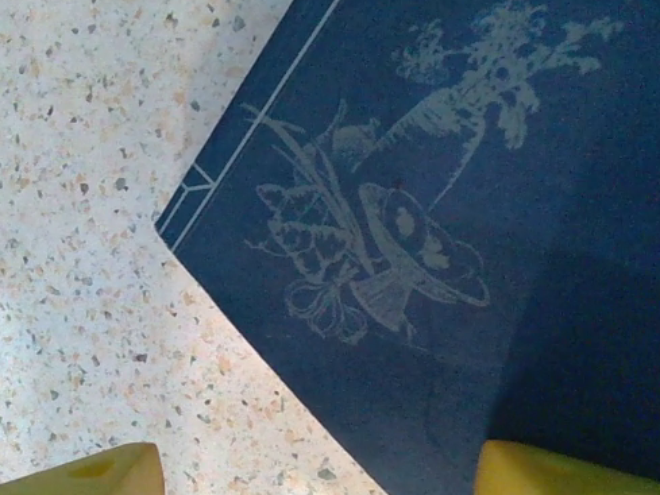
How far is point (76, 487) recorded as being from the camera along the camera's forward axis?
7.1 centimetres

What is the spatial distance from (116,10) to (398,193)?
0.094 meters

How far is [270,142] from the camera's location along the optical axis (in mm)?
110

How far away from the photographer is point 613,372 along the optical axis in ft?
0.268

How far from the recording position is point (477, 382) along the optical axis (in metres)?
0.091

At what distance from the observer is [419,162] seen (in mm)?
94

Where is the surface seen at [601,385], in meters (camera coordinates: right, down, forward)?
(0.042, 0.022, 0.083)

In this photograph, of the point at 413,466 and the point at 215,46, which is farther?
the point at 215,46

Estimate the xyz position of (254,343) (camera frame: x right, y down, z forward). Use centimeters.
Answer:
(-1.6, 2.1, 11.3)

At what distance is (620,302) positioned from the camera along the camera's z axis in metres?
0.081

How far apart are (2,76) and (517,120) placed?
0.496 feet

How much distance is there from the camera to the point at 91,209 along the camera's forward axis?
14.5 cm

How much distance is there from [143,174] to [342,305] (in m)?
0.067

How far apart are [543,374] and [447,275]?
0.073 feet

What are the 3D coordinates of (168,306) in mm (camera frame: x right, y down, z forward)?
(-42, 15, 135)

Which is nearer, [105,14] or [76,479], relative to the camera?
[76,479]

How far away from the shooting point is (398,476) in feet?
0.325

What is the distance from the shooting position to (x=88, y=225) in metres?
0.146

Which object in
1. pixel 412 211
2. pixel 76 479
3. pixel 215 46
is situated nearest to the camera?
pixel 76 479

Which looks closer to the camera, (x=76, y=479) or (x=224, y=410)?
(x=76, y=479)

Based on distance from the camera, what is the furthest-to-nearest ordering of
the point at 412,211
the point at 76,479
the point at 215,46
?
the point at 215,46 > the point at 412,211 > the point at 76,479

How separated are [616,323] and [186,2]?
0.373 feet

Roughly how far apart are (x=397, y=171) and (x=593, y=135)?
0.031 meters
